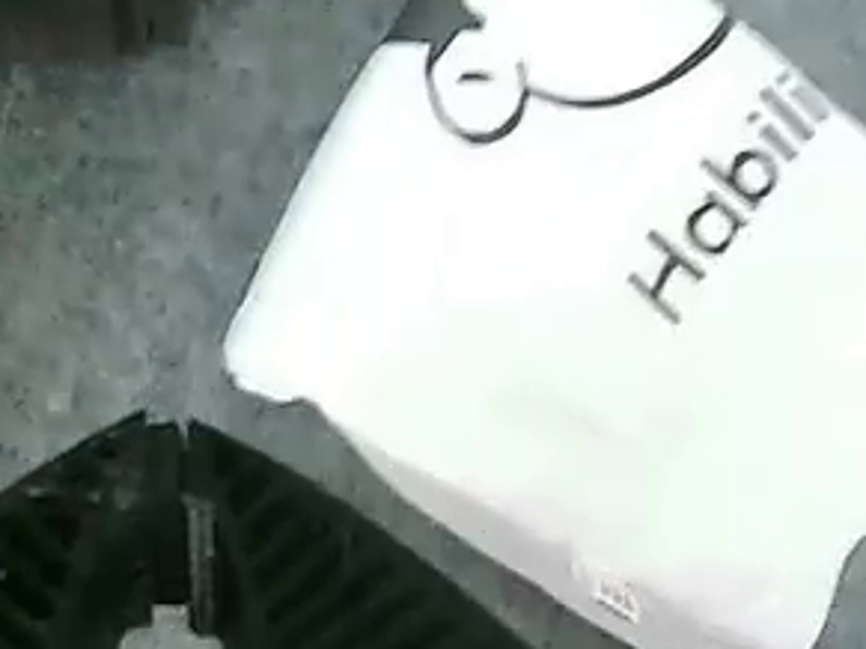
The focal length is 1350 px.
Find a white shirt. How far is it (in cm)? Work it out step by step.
Pixel: (620, 299)
Opposite edges: (466, 540), (781, 56)
Span in pixels = √((781 - 466)² + (540 - 56)²) = 577 px
True span ≈ 13.6 cm
Distance from the camera = focal length · true span / span in pixels = 1350 · 13.6 / 577 = 31.8 cm
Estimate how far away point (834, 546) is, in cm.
31.7
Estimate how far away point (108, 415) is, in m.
0.29
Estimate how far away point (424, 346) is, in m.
0.29
